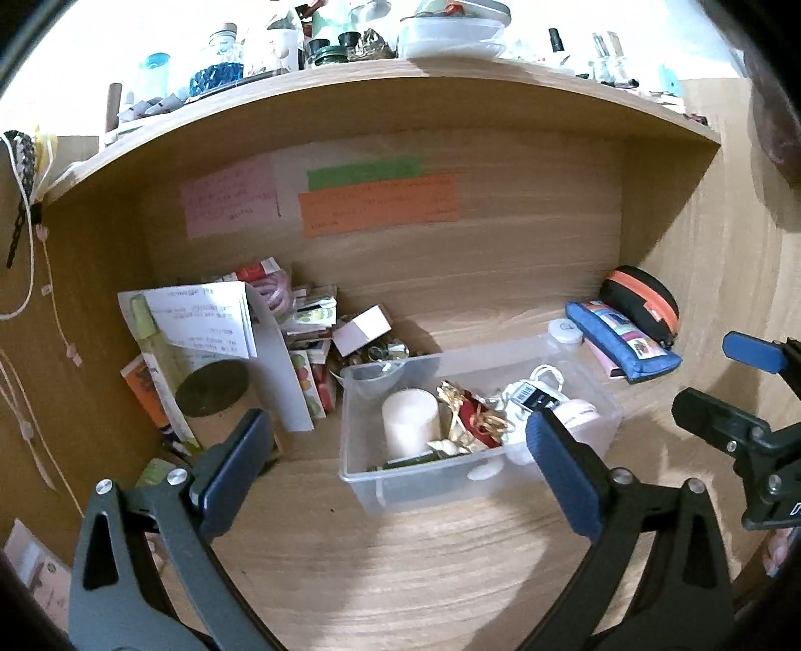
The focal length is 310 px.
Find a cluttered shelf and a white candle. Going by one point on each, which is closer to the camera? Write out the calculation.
Cluttered shelf: at (451, 85), depth ~ 16.9 cm
White candle: at (411, 421), depth ~ 27.3 cm
Depths: 16.9 < 27.3
Answer: cluttered shelf
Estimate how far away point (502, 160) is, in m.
0.373
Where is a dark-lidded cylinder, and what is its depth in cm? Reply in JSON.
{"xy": [213, 388], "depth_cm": 26.7}
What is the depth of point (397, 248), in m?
0.413
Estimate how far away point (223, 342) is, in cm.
25.5
